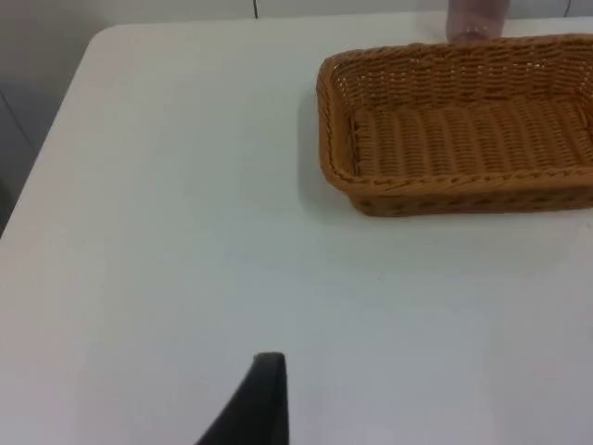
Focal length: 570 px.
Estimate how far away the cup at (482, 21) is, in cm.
65.0
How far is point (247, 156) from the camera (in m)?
0.589
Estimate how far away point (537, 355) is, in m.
0.426
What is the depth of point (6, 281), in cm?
49.6
